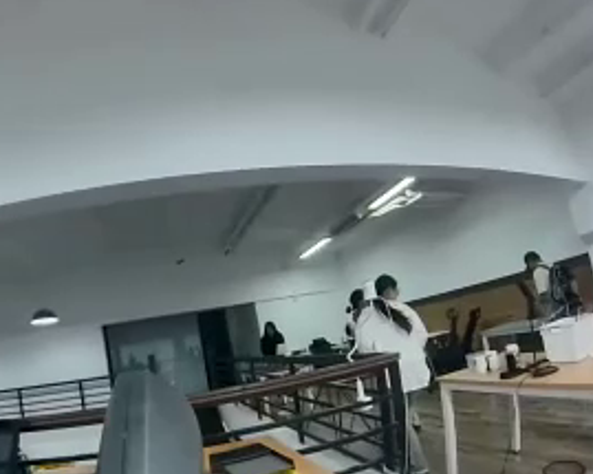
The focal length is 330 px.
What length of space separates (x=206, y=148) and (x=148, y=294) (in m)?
5.02

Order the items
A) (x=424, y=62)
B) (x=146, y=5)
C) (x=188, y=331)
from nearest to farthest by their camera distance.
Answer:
(x=146, y=5)
(x=424, y=62)
(x=188, y=331)

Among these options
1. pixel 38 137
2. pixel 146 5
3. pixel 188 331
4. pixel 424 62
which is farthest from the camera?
pixel 188 331

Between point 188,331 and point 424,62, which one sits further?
point 188,331

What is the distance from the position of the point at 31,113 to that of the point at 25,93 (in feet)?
0.60

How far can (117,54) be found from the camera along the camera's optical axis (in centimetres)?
199.3

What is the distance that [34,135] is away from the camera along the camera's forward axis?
159.0cm

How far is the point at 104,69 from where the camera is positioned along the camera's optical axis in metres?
1.92

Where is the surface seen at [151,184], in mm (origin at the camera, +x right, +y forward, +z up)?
(-806, 1818, 334)

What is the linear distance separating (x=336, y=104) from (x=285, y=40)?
655 millimetres

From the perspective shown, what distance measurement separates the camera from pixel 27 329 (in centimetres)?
503.7

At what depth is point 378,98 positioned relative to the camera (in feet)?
9.07

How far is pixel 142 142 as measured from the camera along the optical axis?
6.076 feet

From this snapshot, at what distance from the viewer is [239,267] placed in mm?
6982

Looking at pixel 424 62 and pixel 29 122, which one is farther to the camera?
pixel 424 62

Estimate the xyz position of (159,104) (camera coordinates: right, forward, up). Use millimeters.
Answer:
(-797, 1992, 876)

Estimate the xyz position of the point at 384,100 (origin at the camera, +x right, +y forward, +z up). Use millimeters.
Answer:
(725, 2784, 1063)

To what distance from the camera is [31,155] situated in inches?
61.02

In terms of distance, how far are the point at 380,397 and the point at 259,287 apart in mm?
5237

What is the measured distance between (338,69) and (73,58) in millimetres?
1943

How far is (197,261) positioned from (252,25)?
4.98m

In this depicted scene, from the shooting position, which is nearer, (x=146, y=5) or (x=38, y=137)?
(x=38, y=137)

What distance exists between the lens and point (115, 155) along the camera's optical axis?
5.763 ft
